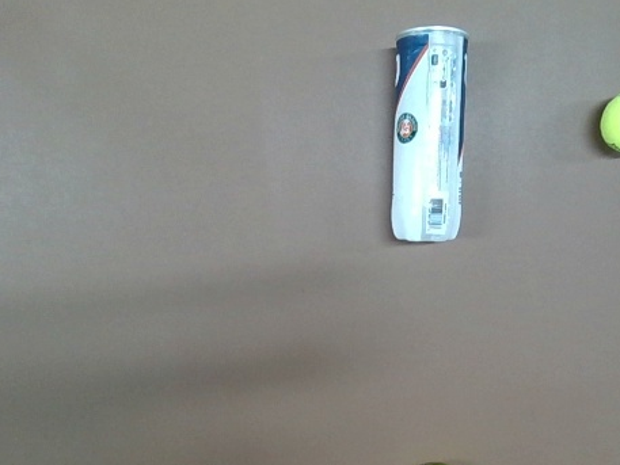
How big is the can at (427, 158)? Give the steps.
Physical size ~ 21.2 cm
Opposite edges: (425, 241), (432, 25)
Size in pixels = sqrt((432 - 425)**2 + (241 - 25)**2) = 216 px
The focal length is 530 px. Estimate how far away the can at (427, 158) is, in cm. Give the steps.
Depth = focal length * physical size / size in pixels = 530 * 21.2 / 216 = 52.0 cm
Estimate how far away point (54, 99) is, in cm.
57.8
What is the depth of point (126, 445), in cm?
67.1
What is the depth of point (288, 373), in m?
0.65
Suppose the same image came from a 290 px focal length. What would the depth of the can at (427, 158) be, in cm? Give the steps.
Depth = focal length * physical size / size in pixels = 290 * 21.2 / 216 = 28.5 cm
